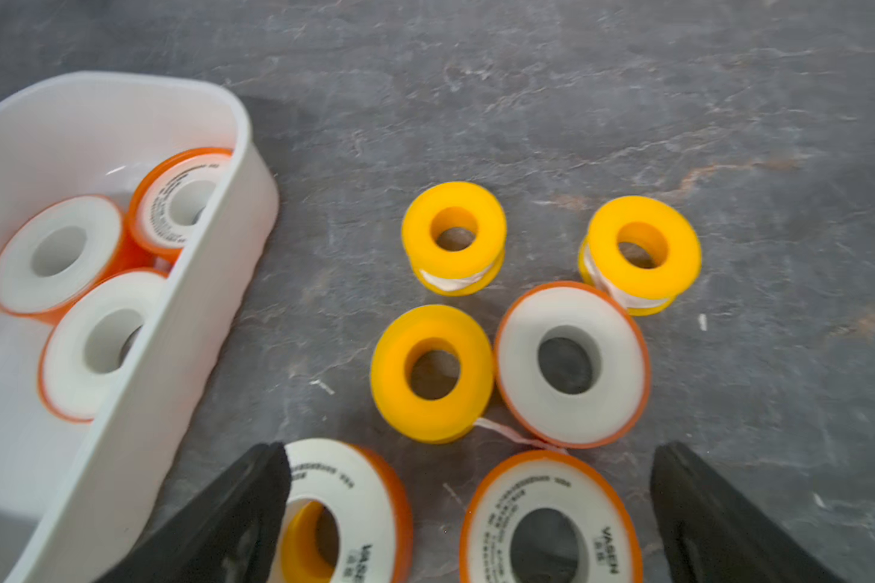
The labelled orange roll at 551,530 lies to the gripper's right.
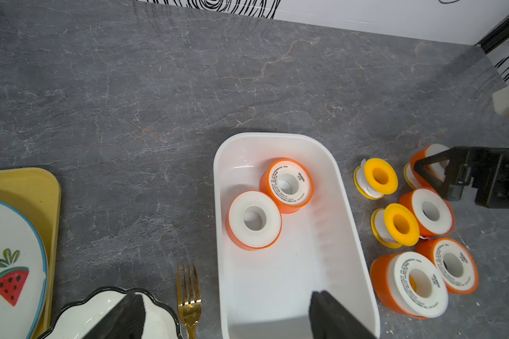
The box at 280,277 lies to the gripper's right.
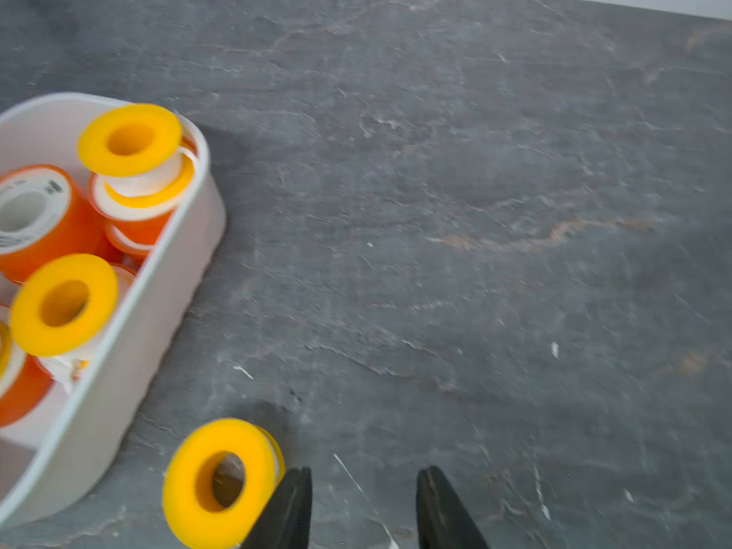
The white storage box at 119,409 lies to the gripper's left.
